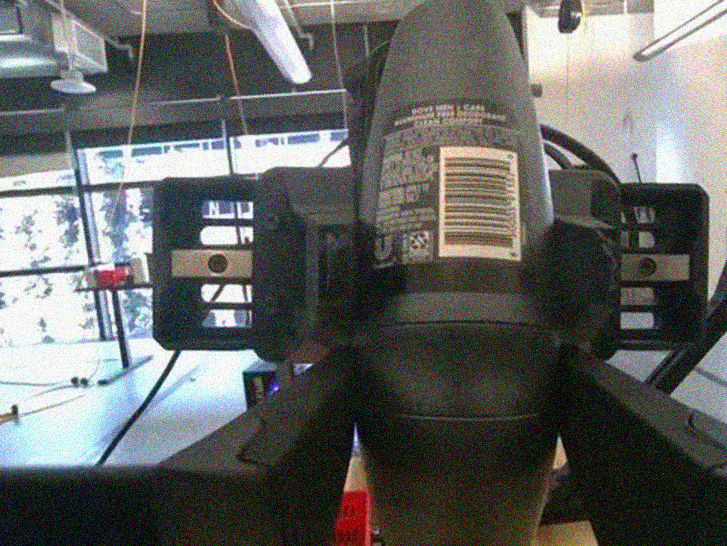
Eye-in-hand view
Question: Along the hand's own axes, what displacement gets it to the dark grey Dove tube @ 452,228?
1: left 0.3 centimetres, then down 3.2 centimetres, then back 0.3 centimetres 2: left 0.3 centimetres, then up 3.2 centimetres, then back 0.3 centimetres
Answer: 2

